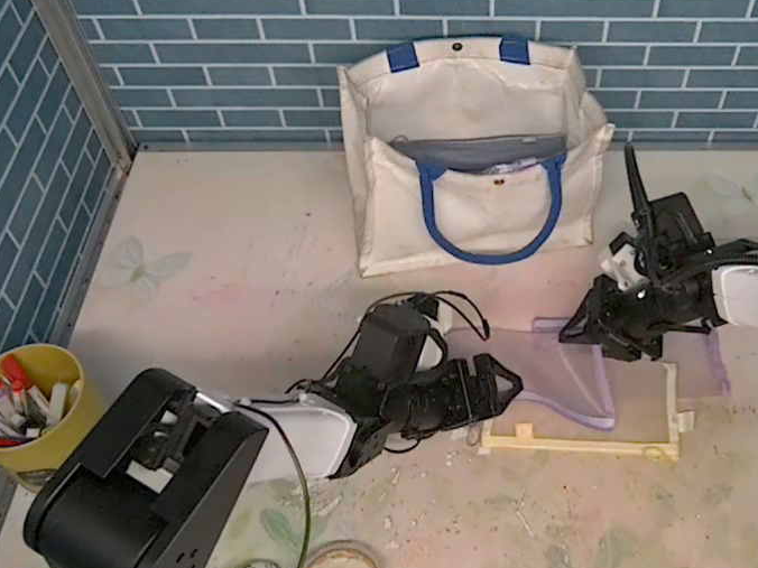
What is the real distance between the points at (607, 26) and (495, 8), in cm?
15.5
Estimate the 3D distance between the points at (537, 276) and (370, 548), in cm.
39.8
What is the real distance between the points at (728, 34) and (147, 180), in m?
0.855
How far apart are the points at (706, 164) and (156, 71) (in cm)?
80.6
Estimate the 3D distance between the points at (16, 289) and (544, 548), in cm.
69.6
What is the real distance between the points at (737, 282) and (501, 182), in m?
0.302
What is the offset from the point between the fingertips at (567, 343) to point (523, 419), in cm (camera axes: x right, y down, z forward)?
-5.5, 8.2, -3.7
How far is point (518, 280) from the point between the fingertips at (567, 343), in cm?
12.9
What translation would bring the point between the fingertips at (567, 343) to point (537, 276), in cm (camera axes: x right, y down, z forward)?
-3.0, -7.3, 10.2
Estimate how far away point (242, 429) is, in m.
0.508
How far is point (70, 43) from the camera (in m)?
1.100
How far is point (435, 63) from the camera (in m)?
1.060
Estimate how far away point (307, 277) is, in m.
1.084
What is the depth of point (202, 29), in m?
1.111
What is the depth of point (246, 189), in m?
1.189
